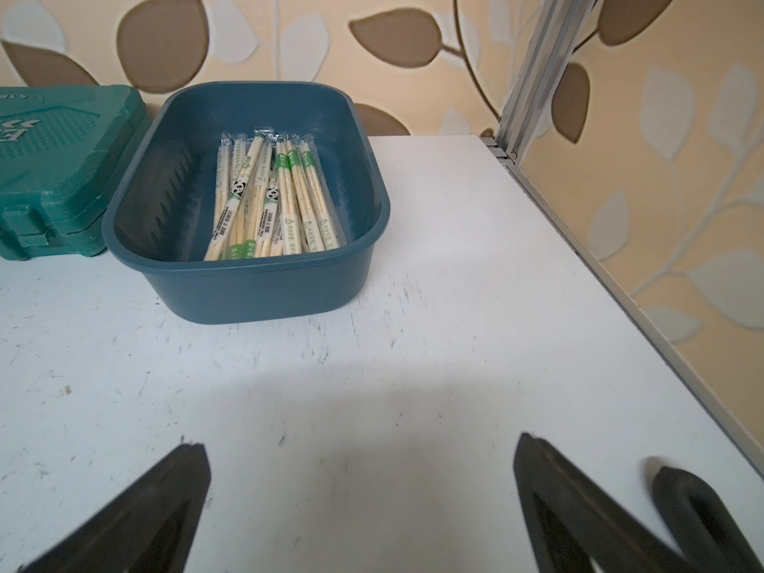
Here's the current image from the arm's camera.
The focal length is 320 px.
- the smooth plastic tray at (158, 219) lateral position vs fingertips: left: 145 millimetres
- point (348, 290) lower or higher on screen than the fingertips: higher
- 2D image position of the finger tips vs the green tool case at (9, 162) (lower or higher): lower
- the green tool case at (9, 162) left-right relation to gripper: left
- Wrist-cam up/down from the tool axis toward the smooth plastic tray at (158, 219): up
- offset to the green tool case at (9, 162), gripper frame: left: 253 millimetres, then up: 57 millimetres, then forward: 179 millimetres
